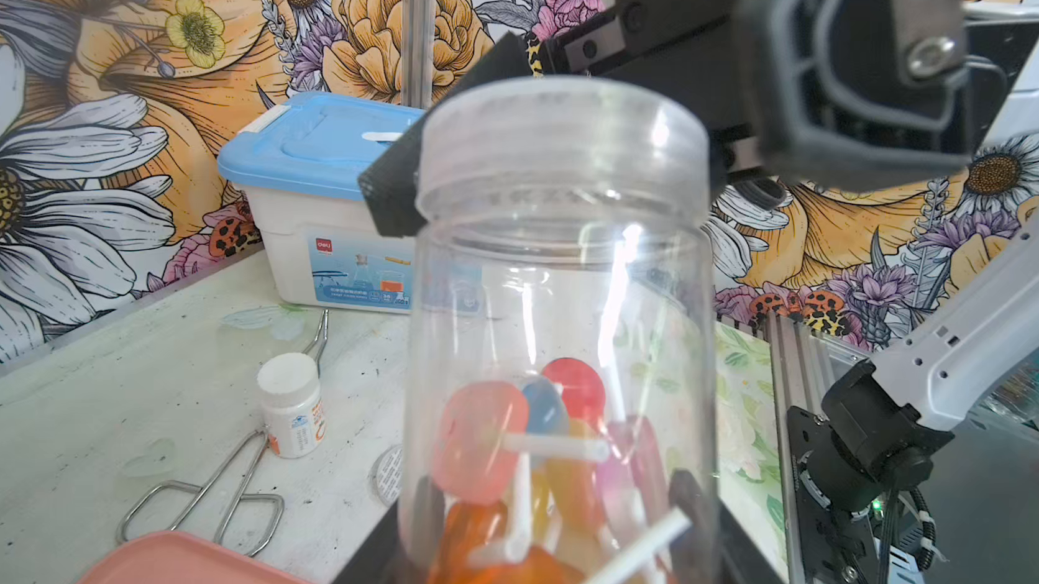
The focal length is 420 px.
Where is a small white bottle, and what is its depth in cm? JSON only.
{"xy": [288, 376], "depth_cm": 34.1}
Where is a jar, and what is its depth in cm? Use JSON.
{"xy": [557, 506], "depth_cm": 5.5}
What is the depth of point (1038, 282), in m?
0.304
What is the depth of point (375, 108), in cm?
56.6
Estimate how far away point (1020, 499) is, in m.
0.509
